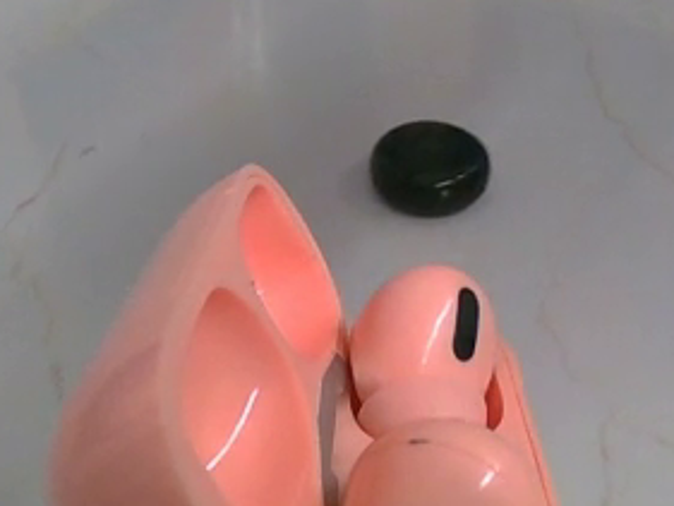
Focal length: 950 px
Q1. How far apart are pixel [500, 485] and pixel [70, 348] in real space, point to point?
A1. around 283 millimetres

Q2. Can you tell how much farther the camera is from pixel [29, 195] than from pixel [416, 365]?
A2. around 309 millimetres

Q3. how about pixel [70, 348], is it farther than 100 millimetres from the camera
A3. yes

